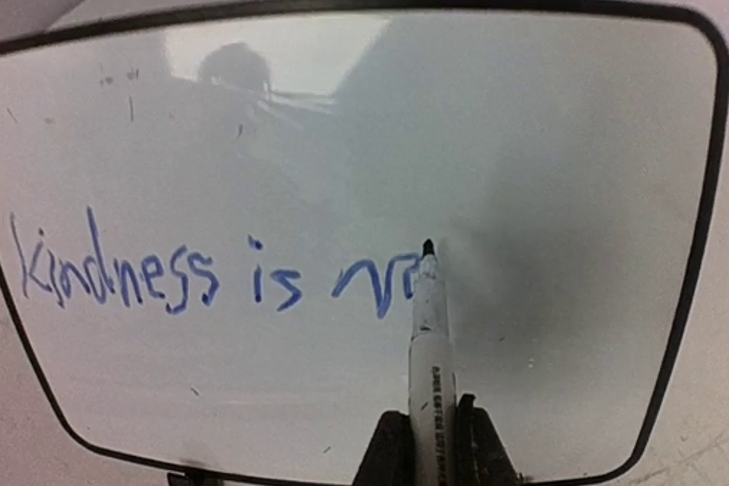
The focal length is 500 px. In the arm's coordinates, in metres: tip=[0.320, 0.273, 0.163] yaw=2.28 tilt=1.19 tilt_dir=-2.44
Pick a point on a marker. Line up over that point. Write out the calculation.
Marker: pixel (423, 340)
Spot straight below the gripper: (441, 432)
Offset right in the picture ≈ -0.004 m
Offset up in the picture ≈ 0.020 m
Picture right, in the arm's axes = (cos(yaw), sin(yaw)) = (cos(2.28), sin(2.28)) = (-0.651, 0.759)
Picture up, in the arm's axes = (-sin(yaw), cos(yaw)) = (-0.759, -0.651)
Move = offset right · picture right + offset up · picture up = -0.004 · (-0.651, 0.759) + 0.020 · (-0.759, -0.651) = (-0.013, -0.016) m
New position = tip + move = (0.320, 0.273) + (-0.013, -0.016) = (0.307, 0.257) m
Length of the move = √((-0.013)² + (-0.016)²) = 0.021 m
Lined up to begin with (within 0.02 m)? 0.021 ≥ 0.02, so no
